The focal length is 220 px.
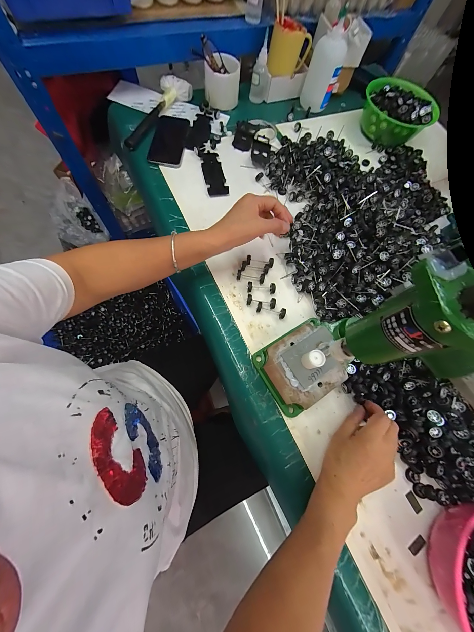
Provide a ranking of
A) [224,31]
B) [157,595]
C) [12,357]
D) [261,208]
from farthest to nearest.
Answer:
[157,595] → [224,31] → [261,208] → [12,357]

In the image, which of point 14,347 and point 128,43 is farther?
point 128,43

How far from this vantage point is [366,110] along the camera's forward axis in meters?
0.60

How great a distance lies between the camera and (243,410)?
380 millimetres

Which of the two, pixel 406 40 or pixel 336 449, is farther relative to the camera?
pixel 406 40

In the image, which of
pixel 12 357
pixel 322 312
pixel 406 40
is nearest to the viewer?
pixel 12 357

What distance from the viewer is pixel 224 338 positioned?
15.48 inches

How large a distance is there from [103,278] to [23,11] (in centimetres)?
57.9

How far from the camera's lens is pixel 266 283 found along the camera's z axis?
43.0 cm

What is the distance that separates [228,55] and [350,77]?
37.2 cm

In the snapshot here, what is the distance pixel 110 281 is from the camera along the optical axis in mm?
325

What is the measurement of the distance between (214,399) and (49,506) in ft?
3.29

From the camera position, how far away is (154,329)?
1.00 m

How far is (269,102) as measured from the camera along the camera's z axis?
2.051ft

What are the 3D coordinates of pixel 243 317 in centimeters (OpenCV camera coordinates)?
(1.1, 0.3, 40.7)

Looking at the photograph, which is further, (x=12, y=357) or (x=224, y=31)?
(x=224, y=31)

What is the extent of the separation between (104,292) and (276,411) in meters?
0.33

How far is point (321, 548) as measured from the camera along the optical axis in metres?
0.25

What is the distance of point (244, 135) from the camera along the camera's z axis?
21.78 inches

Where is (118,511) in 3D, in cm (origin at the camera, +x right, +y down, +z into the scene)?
(-10.6, 17.5, 19.8)

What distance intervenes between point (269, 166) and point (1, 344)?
0.58 metres

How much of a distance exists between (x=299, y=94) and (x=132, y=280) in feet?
2.44

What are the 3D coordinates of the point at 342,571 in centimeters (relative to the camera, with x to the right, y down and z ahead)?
(14.3, 34.8, 30.0)
